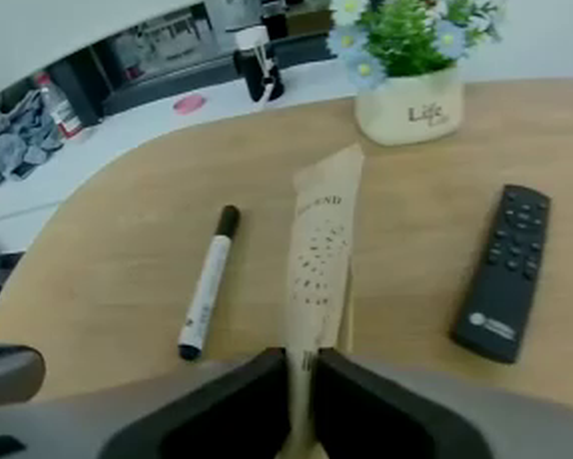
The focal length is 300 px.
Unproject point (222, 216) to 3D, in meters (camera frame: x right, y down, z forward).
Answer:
(-0.062, -0.012, 0.288)

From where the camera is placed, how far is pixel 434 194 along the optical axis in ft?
0.848

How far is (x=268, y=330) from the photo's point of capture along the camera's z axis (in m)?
0.213

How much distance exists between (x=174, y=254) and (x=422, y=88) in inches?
11.72

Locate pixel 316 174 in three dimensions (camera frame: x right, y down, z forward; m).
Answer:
(0.014, -0.026, 0.142)

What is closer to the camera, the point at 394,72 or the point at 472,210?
the point at 472,210

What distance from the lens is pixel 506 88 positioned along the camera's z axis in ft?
1.166

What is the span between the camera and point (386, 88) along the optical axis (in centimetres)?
27.6

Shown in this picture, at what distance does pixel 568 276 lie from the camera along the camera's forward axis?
171 mm

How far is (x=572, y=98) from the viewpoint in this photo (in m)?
0.307

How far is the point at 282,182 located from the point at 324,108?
0.546 feet

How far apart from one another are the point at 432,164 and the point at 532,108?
199 mm

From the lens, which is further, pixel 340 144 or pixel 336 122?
pixel 336 122

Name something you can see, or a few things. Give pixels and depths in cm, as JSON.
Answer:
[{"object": "small potted plant", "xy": [412, 70], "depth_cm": 25.7}, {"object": "long beige paper packet", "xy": [318, 238], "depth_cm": 12.7}, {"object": "black cap", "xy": [230, 222], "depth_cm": 28.2}, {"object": "black remote", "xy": [504, 272], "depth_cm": 17.3}]

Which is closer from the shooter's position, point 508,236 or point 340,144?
point 508,236

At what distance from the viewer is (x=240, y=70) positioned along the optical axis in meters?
0.602

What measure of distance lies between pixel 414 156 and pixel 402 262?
139 millimetres

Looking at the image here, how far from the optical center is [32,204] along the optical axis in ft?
2.604
